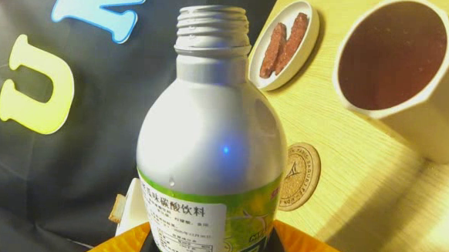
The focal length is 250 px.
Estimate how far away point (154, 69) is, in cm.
68.2
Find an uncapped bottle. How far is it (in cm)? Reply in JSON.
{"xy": [210, 145], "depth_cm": 8.2}
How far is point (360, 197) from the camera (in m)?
0.20
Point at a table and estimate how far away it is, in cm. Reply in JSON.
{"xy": [406, 206], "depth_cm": 15.2}
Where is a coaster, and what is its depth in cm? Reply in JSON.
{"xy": [300, 176], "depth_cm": 29.7}
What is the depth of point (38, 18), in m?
0.58
